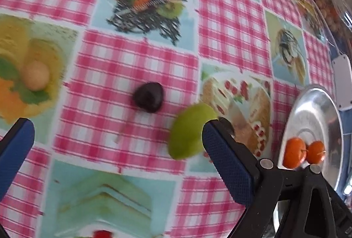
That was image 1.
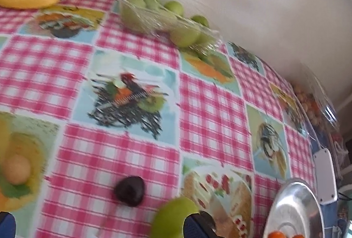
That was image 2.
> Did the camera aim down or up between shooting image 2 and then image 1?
Down.
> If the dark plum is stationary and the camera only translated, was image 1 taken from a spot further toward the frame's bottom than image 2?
Yes.
